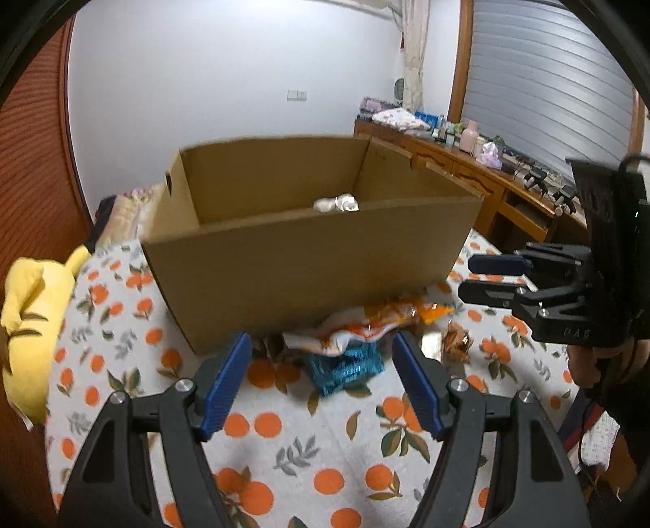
Find the real distance, not the image one, between the copper foil wrapper seen at (457, 339) and point (366, 222). (Unit: cm) Number only.
14.3
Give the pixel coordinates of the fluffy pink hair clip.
not in this picture
How far from the camera would you say the open cardboard box seen at (309, 260) is (cm)? Number only.
17.1
I'd like the distance from the camera to the wooden cabinet seen at (488, 183). (Unit: cm) Number only.
110.8
